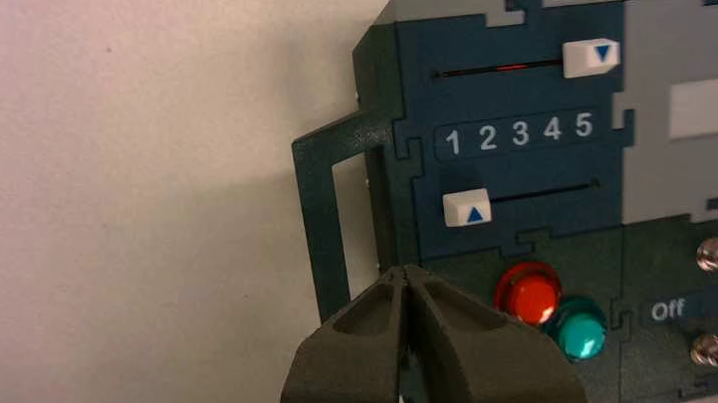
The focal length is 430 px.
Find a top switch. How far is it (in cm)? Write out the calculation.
Pixel: (590, 56)
Endpoints: (564, 60), (618, 53)
Apparent size = sqrt((618 - 564)**2 + (60 - 53)**2) = 54 px
Physical size ~ 2.2 cm
Distance from the camera = focal length * physical size / apparent size = 430 * 2.2 / 54 = 17.5 cm
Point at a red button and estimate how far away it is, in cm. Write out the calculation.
Pixel: (528, 291)
Endpoints: (502, 276), (556, 304)
Apparent size = sqrt((556 - 502)**2 + (304 - 276)**2) = 61 px
Physical size ~ 2.8 cm
Distance from the camera = focal length * physical size / apparent size = 430 * 2.8 / 61 = 19.7 cm
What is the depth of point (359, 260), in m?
0.258
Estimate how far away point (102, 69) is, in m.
0.233
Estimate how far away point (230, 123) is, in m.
0.246
